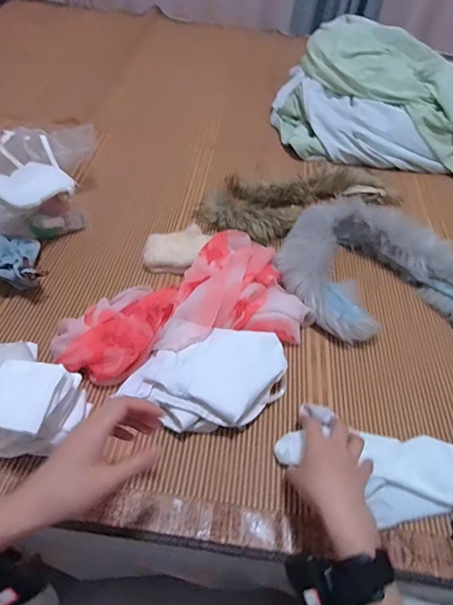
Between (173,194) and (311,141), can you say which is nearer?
(173,194)

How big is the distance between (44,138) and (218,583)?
2.743 feet

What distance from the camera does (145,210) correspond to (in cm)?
86.5

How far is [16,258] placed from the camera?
65.4cm

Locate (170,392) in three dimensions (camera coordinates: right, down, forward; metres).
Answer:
(-0.072, 0.116, 0.524)

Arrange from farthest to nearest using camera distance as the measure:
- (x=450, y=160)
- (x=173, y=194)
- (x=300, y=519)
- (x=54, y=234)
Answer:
1. (x=450, y=160)
2. (x=173, y=194)
3. (x=54, y=234)
4. (x=300, y=519)

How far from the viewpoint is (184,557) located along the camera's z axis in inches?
25.98

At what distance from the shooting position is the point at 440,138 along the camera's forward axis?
102.1 centimetres

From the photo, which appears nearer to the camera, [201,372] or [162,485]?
[162,485]

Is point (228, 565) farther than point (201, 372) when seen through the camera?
Yes

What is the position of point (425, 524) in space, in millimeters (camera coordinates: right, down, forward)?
(236, 263, 475)

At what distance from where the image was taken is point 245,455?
1.711ft

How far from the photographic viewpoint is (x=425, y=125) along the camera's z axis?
3.379 ft

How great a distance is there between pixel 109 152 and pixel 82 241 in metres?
0.312

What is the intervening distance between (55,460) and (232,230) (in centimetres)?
51.6

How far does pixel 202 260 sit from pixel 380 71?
2.635 ft

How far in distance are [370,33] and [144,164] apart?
790 millimetres

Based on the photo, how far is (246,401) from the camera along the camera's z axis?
51.9cm

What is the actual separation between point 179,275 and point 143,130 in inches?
20.94

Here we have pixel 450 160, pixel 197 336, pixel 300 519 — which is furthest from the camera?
pixel 450 160

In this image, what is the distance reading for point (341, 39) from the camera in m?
1.167

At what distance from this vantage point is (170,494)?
18.73 inches

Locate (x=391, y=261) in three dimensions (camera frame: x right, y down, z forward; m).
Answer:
(0.316, -0.077, 0.792)
